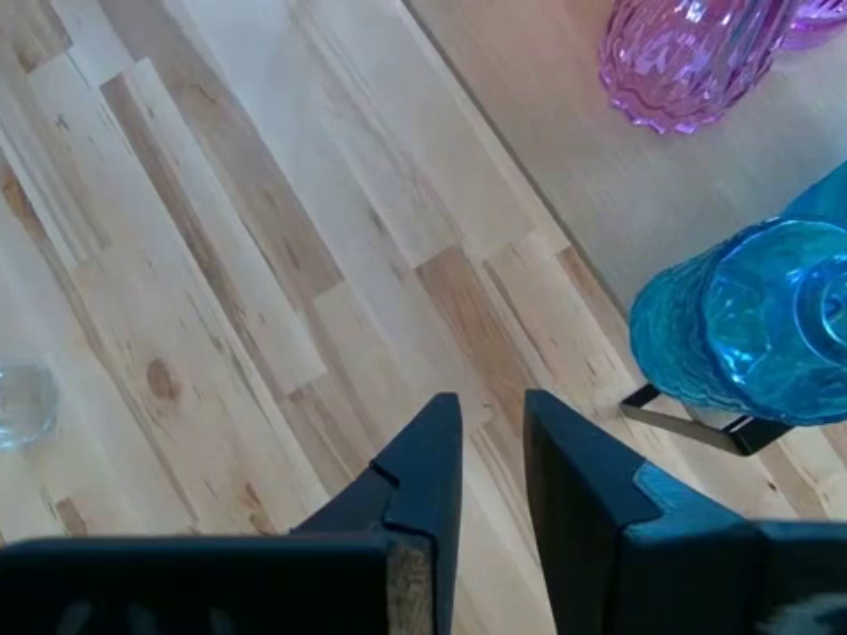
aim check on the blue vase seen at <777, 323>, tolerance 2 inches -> nope
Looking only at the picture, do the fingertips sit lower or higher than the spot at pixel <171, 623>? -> The fingertips are higher in the picture.
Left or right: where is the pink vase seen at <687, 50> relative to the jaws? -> right
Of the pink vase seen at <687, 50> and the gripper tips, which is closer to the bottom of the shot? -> The gripper tips are nearer the bottom of the shot than the pink vase seen at <687, 50>.
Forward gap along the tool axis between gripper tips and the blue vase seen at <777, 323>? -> 0.044 meters from the fingertips.
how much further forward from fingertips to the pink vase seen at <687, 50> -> Close to 0.145 meters.
